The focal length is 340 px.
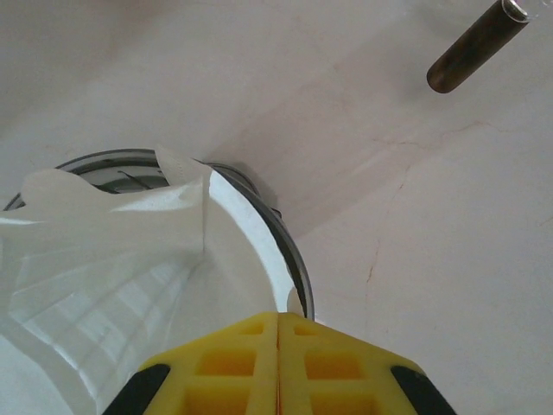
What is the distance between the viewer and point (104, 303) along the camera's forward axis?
11.7 cm

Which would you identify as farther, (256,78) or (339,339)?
(256,78)

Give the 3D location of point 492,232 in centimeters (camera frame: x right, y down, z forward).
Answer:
(18.1, 2.0, 28.0)

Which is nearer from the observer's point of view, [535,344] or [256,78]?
[256,78]

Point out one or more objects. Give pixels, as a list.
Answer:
- coffee filter (113, 260)

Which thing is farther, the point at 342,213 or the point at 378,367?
the point at 342,213

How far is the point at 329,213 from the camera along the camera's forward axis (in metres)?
0.275

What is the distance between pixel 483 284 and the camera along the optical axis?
0.287 meters

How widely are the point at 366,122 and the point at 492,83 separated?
0.103 metres

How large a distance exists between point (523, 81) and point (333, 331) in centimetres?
28.7

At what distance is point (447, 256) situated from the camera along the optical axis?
283mm

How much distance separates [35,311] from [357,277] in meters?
0.228

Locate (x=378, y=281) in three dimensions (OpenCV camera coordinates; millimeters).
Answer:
(87, 62, 285)

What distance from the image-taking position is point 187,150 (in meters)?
0.265

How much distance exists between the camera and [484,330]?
0.294 m

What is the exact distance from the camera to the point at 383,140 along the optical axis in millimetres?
267

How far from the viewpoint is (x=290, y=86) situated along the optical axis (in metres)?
0.259

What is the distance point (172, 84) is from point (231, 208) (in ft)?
0.643
